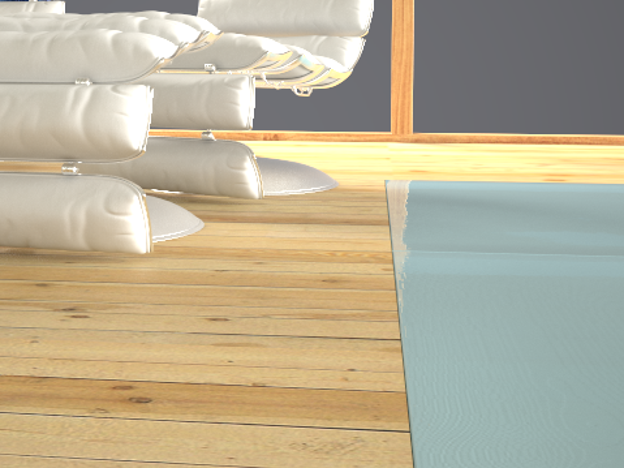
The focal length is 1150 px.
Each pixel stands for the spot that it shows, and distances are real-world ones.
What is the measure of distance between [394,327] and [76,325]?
1.37 feet

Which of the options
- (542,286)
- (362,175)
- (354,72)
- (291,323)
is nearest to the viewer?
(291,323)

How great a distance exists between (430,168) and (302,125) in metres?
1.05

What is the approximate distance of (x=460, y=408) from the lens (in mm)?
1213

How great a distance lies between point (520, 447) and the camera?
3.62ft

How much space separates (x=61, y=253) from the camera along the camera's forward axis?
2.03 m

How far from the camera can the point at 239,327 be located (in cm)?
153

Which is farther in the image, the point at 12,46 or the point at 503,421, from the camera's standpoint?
the point at 12,46

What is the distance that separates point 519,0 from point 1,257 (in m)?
2.84

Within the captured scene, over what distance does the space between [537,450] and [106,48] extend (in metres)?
1.18

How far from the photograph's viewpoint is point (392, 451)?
3.56 ft

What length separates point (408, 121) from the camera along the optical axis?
4.41 meters

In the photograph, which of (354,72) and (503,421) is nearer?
(503,421)

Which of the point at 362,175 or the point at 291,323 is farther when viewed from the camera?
the point at 362,175

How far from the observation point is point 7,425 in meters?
1.12

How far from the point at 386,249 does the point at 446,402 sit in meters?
0.90

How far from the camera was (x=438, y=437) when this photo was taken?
3.69 feet

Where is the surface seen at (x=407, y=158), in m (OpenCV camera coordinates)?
(0.31, -0.25, 3.81)

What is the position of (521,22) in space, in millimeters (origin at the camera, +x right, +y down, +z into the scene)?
(784, -791, 4343)

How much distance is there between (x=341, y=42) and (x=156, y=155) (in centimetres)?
64

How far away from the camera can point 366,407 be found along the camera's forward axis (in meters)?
1.21

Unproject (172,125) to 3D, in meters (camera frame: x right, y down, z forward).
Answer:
(-0.33, -0.25, 2.70)

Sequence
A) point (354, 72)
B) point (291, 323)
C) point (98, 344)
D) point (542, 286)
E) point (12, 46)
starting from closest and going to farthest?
point (98, 344) < point (291, 323) < point (542, 286) < point (12, 46) < point (354, 72)
